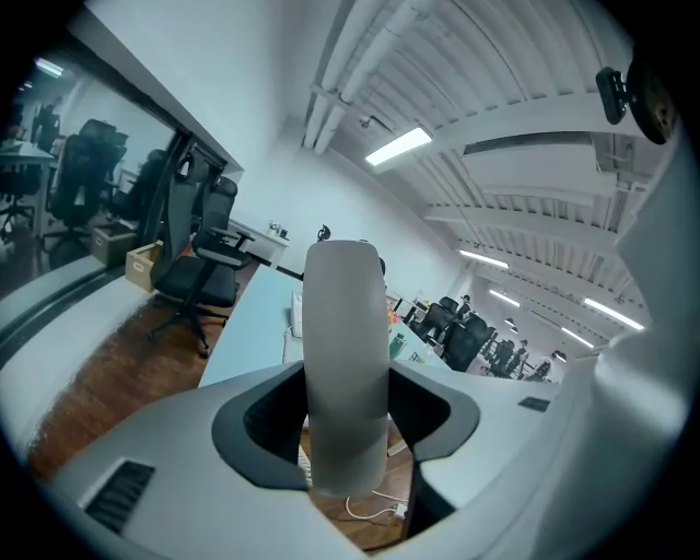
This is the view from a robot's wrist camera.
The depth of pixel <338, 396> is 4 inches.
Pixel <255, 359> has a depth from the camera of 13 inches.
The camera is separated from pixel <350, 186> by 123 inches.
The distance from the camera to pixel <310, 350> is 4 inches.
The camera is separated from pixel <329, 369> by 4 inches.
